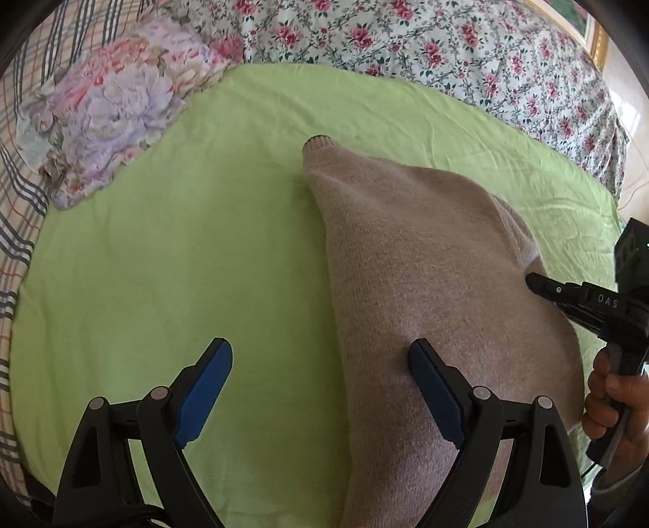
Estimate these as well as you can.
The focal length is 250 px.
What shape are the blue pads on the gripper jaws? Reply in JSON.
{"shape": "rectangular"}
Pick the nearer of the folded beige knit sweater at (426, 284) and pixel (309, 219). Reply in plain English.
That's the folded beige knit sweater at (426, 284).
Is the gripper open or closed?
The gripper is open, with its two jaws apart.
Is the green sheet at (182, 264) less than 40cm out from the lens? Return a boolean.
True
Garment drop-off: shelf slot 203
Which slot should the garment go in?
Shelf slot 203
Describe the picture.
A brownish knit garment lies on a green sheet among floral and plaid fabrics, with an open black gripper in front and a hand holding another black device at the right.
